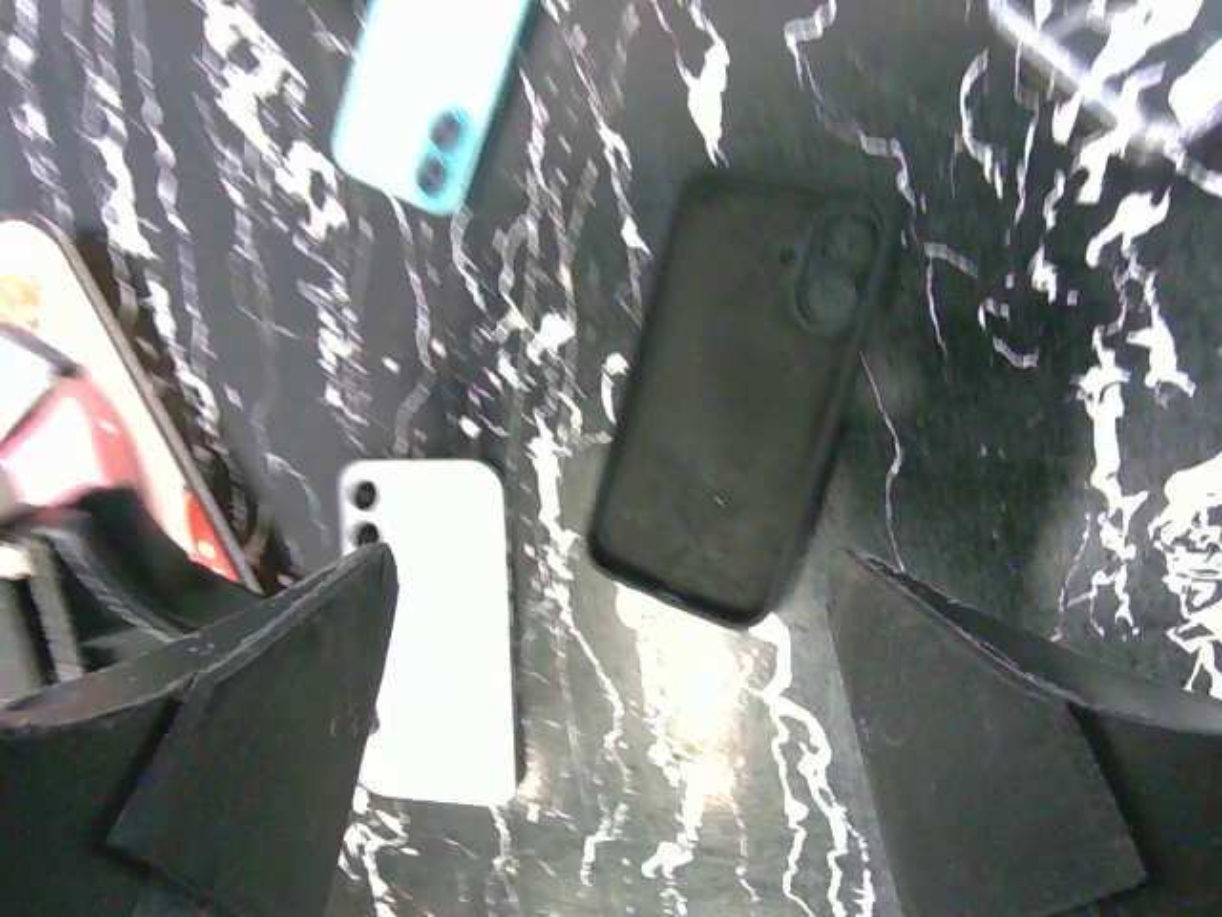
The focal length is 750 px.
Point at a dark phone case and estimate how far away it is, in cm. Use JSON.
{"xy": [718, 463], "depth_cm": 26.9}
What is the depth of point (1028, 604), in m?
0.231
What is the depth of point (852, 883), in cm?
26.4
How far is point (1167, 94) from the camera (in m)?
0.204
